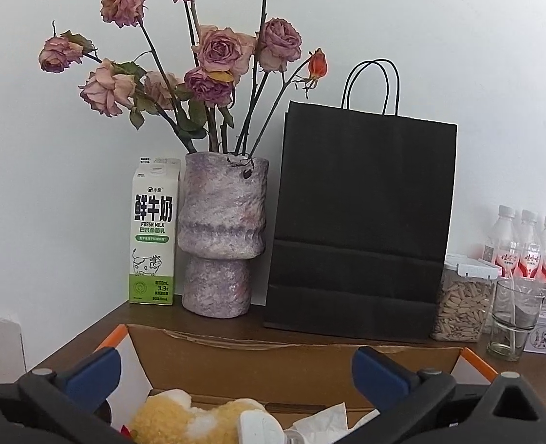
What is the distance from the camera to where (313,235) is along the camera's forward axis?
1.661ft

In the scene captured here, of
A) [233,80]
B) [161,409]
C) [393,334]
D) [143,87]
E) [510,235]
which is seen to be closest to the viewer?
[161,409]

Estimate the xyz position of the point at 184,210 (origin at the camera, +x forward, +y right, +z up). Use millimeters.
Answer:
(522, -128, 18)

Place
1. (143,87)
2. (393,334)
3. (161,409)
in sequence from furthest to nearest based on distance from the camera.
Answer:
1. (393,334)
2. (143,87)
3. (161,409)

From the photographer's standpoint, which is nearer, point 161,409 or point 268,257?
point 161,409

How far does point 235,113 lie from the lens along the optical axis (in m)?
0.533

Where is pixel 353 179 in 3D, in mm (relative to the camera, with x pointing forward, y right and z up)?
(503, 114, 61)

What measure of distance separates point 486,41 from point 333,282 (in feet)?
1.831

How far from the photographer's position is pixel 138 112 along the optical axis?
45.0 centimetres

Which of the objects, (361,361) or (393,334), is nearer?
(361,361)

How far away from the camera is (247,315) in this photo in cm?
55.8

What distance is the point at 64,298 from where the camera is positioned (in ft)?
2.174

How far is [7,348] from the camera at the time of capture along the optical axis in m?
0.690

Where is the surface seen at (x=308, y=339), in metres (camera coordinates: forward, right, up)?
(0.485, 0.051, -0.162)

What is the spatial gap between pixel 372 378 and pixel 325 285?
0.396 meters

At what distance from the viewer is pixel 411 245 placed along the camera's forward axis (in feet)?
1.616

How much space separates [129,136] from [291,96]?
299 millimetres

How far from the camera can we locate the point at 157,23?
59.4 cm

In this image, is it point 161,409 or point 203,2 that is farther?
point 203,2

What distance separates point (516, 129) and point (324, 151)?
0.410m

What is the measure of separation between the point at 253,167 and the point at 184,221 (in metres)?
0.127

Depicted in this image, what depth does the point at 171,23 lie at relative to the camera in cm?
59.3

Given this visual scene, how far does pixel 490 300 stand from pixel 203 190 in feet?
1.555
